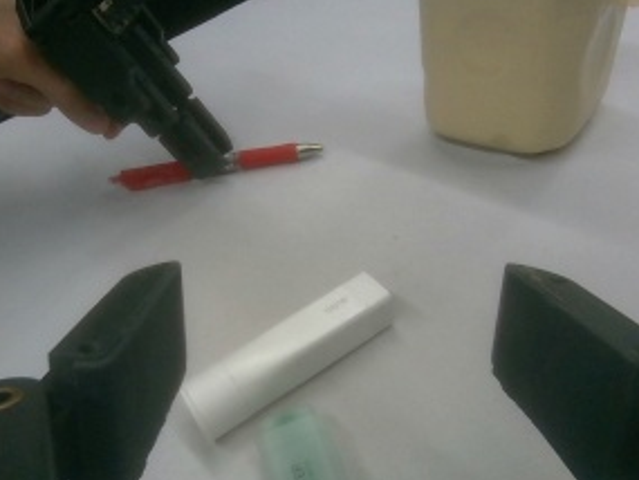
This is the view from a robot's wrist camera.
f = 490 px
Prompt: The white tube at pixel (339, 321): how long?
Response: 8.6 centimeters

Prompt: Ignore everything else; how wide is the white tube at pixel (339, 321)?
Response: 2.3 centimeters

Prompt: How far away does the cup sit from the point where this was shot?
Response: 22.3 centimeters

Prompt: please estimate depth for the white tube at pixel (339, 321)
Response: 18.8 centimeters

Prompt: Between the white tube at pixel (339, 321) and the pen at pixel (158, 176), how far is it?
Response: 19.2 centimeters

